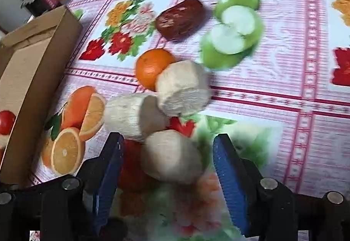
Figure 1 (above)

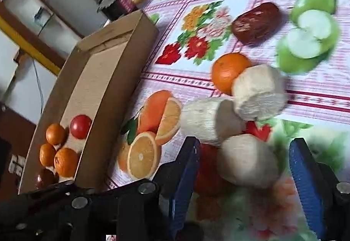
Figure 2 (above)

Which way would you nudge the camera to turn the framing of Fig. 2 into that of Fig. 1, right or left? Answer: right
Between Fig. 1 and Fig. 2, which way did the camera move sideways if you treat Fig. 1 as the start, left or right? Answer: left
